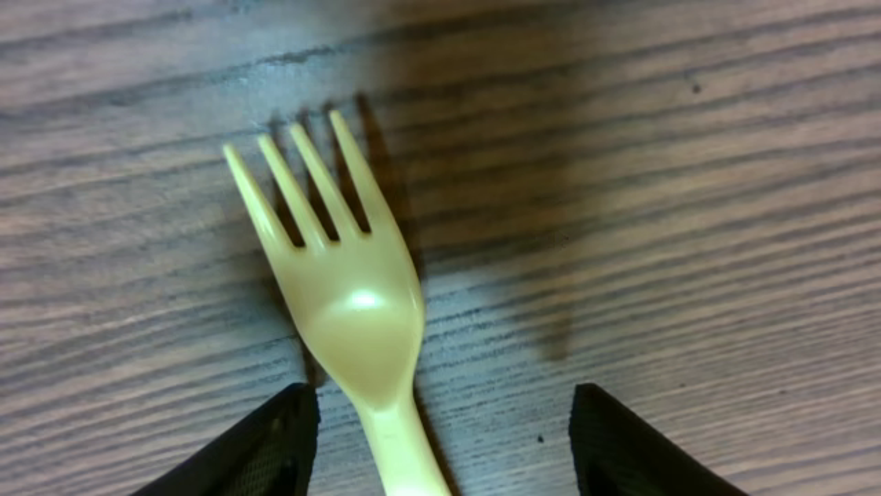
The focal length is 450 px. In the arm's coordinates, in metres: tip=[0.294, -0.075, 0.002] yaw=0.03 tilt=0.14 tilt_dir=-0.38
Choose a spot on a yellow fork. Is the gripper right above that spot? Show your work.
Yellow fork: pixel (347, 277)
Spot straight below the gripper: (430, 378)
Gap right in the image ≈ -0.015 m
Gap up in the image ≈ 0.031 m
Image right, in the arm's axes = (cos(yaw), sin(yaw)) = (cos(0.03), sin(0.03)) = (1.000, 0.030)
Image up, in the arm's axes = (-sin(yaw), cos(yaw)) = (-0.030, 1.000)
Move = gap right · image right + gap up · image up = -0.015 · (1.000, 0.030) + 0.031 · (-0.030, 1.000) = (-0.016, 0.031) m
Target = tip + move = (0.294, -0.075) + (-0.016, 0.031) = (0.278, -0.044) m
Length of the move = √((-0.016)² + 0.031²) = 0.035 m
Lined up (within 0.02 m)? 0.035 ≥ 0.02, so no
